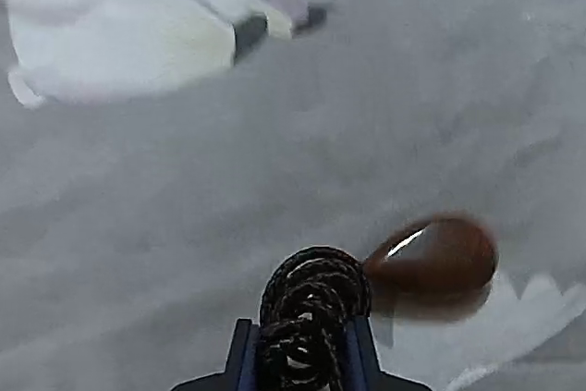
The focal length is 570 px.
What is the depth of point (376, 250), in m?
0.153
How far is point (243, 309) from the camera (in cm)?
14.5
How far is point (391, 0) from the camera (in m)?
0.190
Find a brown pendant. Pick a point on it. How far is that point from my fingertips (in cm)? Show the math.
Where the fingertips would meet: pixel (297, 346), depth ≈ 13.1 cm
Brown pendant: pixel (440, 255), depth ≈ 14.7 cm
Ahead = object depth − fingertip depth = 14.7 − 13.1 = 1.6 cm
Right of the fingertips ≈ 3.8 cm
Down from the fingertips ≈ -1.9 cm
Distance = √(ahead² + right² + down²) = √(1.6² + 3.8² + (-1.9)²) = 4.5 cm
